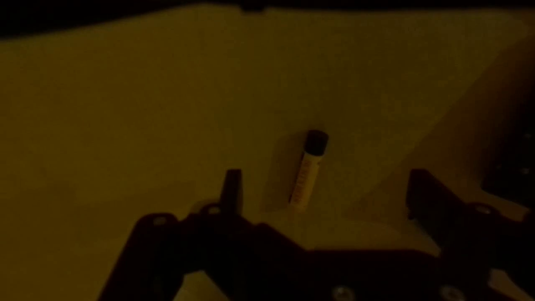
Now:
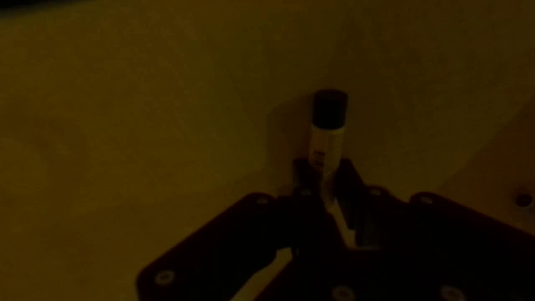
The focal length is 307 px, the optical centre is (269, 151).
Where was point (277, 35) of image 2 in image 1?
[260, 90]
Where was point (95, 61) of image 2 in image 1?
[138, 89]
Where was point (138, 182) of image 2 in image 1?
[148, 175]
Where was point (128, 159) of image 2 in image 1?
[145, 157]
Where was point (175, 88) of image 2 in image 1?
[188, 114]
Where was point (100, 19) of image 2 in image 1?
[148, 64]
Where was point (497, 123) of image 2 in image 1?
[398, 165]
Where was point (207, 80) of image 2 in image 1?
[211, 112]
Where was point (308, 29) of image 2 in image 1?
[280, 89]
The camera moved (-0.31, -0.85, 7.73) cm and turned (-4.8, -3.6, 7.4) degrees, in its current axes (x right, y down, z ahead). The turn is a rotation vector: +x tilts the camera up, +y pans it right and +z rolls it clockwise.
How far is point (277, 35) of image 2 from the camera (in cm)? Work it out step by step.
Same point in image 1: (260, 90)
Lens distortion: small
Corrected for the turn = (260, 90) rotated by (4.8, 3.6, -7.4) degrees = (270, 63)
Parallax in y = 63 - 35 = 28 px
Pixels from centre = 63 - 151 = -88 px
Depth = (focal length * move down - pixels from centre * move ahead) / parallax = (307 * (-0.85) - (-88) * 7.73) / 28 = (-260.95 - (-680.24)) / 28 = 419.29 / 28 = 15.0 cm
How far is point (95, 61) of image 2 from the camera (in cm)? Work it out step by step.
Same point in image 1: (138, 89)
Lens distortion: small
Corrected for the turn = (138, 89) rotated by (4.8, 3.6, -7.4) degrees = (150, 80)
Parallax in x = 150 - 95 = 55 px
Pixels from centre = 150 - 269 = -119 px
Depth = (focal length * move right - pixels from centre * move ahead) / parallax = (307 * (-0.31) - (-119) * 7.73) / 55 = (-95.17 - (-919.87)) / 55 = 824.7 / 55 = 15.0 cm
